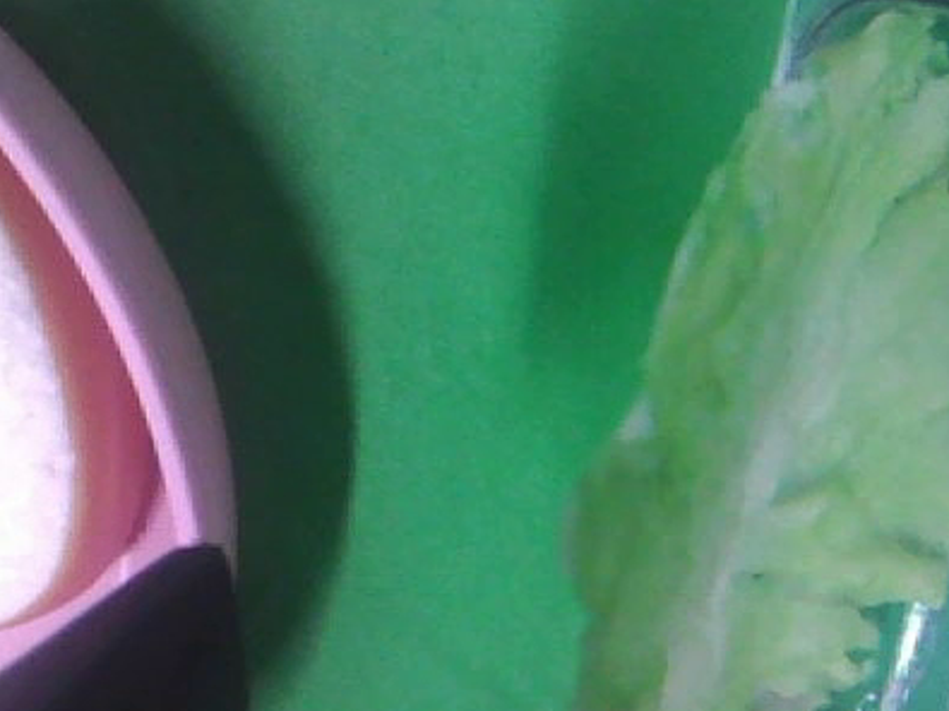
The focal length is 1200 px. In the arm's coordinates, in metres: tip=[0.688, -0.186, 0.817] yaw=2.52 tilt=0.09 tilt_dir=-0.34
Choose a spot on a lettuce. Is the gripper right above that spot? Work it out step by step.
Lettuce: at (822, 450)
Where the gripper would land: (650, 613)
Gap right in the image ≈ 0.020 m
Gap up in the image ≈ -0.008 m (as if seen from straight overhead; perspective puts the point's pixel above the landing spot)
Image right, in the arm's axes = (cos(yaw), sin(yaw)) = (cos(2.52), sin(2.52)) = (-0.813, 0.582)
Image up, in the arm's axes = (-sin(yaw), cos(yaw)) = (-0.582, -0.813)
Move = gap right × image right + gap up × image up = 0.020 × (-0.813, 0.582) + (-0.008) × (-0.582, -0.813) = (-0.012, 0.018) m
Target = tip + move = (0.688, -0.186) + (-0.012, 0.018) = (0.676, -0.168) m
Distance to move = √((-0.012)² + 0.018²) = 0.022 m
Lined up (within 0.02 m)? 0.022 ≥ 0.02, so no
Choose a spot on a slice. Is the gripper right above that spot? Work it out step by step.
Slice: at (15, 450)
Where the gripper would land: (650, 613)
Gap right in the image ≈ -0.093 m
Gap up in the image ≈ -0.013 m (as if seen from straight overhead; perspective puts the point's pixel above the landing spot)
Image right, in the arm's axes = (cos(yaw), sin(yaw)) = (cos(2.52), sin(2.52)) = (-0.813, 0.582)
Image up, in the arm's axes = (-sin(yaw), cos(yaw)) = (-0.582, -0.813)
Move = gap right × image right + gap up × image up = -0.093 × (-0.813, 0.582) + (-0.013) × (-0.582, -0.813) = (0.083, -0.044) m
Target = tip + move = (0.688, -0.186) + (0.083, -0.044) = (0.771, -0.230) m
Distance to move = √(0.083² + (-0.044)²) = 0.094 m
Lined up (within 0.02 m)? 0.094 ≥ 0.02, so no
